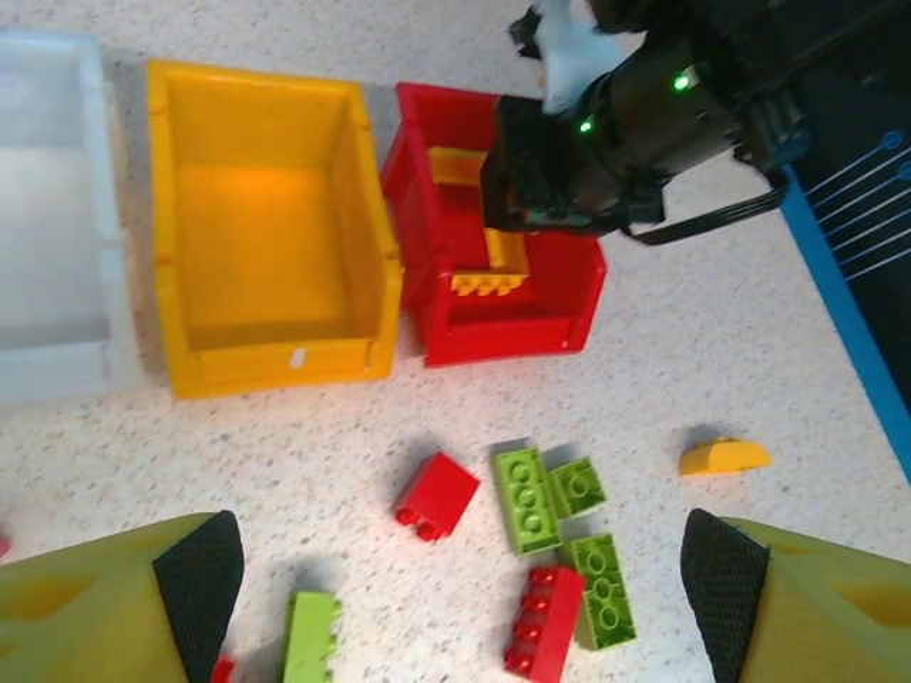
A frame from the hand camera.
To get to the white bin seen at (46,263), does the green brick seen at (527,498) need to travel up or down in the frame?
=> Up.
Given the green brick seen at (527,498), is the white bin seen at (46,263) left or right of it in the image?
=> Left.
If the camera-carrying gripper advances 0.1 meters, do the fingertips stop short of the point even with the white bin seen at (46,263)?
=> Yes.
